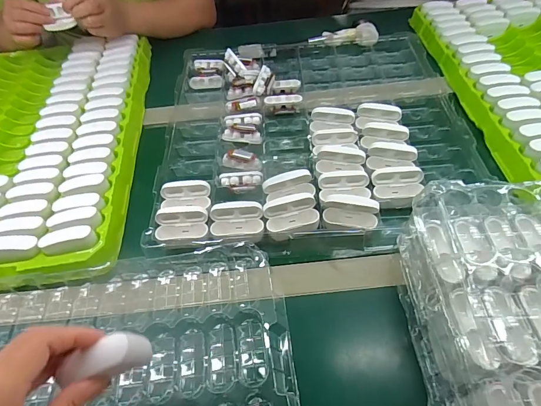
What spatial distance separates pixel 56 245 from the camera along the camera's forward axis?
442 mm

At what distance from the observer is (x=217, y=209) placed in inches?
17.70

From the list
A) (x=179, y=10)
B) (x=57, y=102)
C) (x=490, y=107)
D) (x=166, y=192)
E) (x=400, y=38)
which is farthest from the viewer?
(x=179, y=10)

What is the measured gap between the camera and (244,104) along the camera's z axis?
0.603m

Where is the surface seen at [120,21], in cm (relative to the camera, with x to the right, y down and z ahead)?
(-30.0, -36.4, 71.3)

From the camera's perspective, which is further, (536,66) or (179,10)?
(179,10)

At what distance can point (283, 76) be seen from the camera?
666mm

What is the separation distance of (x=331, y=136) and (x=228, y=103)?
0.195 meters

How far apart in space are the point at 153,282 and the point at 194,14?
651 mm

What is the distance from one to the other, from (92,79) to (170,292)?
466 millimetres

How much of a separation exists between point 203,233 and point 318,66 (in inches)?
16.78

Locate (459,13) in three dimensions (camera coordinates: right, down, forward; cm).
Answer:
(38.6, -38.7, 72.5)

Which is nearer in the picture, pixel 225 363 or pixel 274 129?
pixel 225 363

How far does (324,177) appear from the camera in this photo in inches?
18.55

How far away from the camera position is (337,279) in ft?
1.372

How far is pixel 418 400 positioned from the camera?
1.071 feet

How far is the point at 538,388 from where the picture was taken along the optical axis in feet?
0.868

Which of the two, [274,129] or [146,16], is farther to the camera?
[146,16]

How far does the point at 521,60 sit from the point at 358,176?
0.433m

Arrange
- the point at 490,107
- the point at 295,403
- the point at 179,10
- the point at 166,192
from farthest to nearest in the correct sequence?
1. the point at 179,10
2. the point at 490,107
3. the point at 166,192
4. the point at 295,403

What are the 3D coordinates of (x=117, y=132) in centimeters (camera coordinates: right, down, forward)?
(-24.4, -11.2, 56.8)

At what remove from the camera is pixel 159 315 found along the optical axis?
39.2 cm

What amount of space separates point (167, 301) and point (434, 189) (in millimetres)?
306
